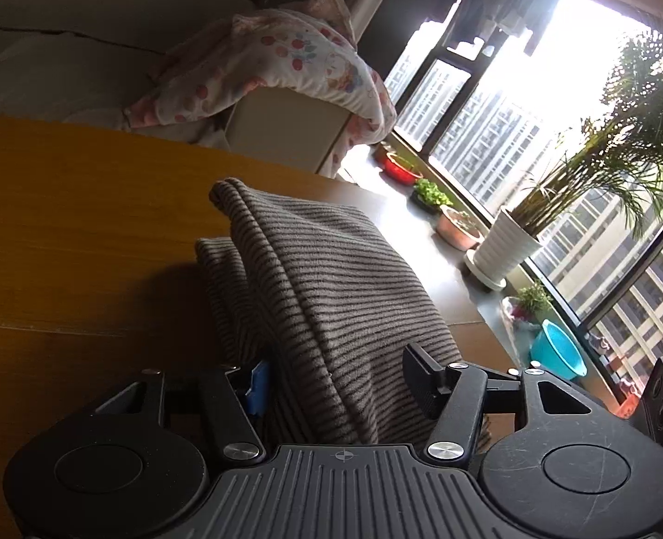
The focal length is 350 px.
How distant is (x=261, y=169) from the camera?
406 mm

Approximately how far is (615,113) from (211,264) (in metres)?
2.123

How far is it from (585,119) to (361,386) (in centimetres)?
218.6

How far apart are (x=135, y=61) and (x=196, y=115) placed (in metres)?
0.428

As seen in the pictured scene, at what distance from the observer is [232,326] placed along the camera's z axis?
189 millimetres

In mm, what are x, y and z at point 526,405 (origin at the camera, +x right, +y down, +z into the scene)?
(47, 34, 71)

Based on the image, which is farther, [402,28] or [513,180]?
[513,180]

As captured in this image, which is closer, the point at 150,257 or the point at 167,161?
the point at 150,257

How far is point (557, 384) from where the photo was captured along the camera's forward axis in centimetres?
8.0

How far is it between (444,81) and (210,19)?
2498mm

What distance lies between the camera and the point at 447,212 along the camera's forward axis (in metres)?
2.192

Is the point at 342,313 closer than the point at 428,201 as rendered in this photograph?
Yes

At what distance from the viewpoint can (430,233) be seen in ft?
7.015

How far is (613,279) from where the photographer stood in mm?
1561

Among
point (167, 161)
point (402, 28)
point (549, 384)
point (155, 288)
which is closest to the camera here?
point (549, 384)

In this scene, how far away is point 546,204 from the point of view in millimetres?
1581

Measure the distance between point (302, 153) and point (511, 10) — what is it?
1821mm

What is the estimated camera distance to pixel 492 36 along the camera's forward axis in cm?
204.8

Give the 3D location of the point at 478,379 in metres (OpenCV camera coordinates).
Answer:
(0.042, 0.032, 0.090)

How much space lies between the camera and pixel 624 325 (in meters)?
1.494

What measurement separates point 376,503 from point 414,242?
1.446 feet

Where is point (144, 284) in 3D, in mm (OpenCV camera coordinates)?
(-122, 10, 204)

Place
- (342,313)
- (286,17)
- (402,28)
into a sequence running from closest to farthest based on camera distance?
(342,313) < (286,17) < (402,28)
